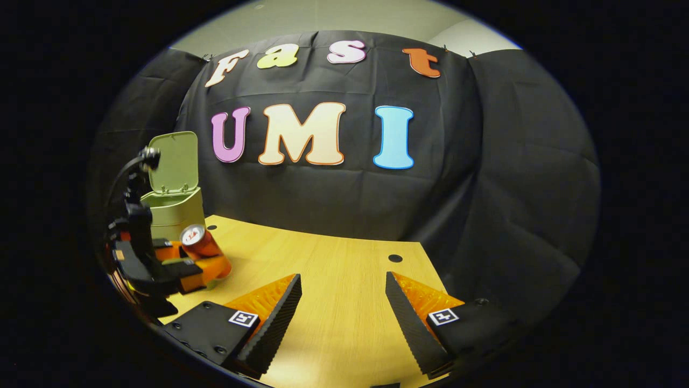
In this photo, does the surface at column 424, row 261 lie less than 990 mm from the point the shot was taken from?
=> Yes
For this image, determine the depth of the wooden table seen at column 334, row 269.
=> Close to 548 mm.
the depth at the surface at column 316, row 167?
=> 689 mm or so.
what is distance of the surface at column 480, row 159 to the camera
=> About 620 mm from the camera.
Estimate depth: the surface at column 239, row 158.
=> It's about 685 mm away.
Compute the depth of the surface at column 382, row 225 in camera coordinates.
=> I'd estimate 746 mm.
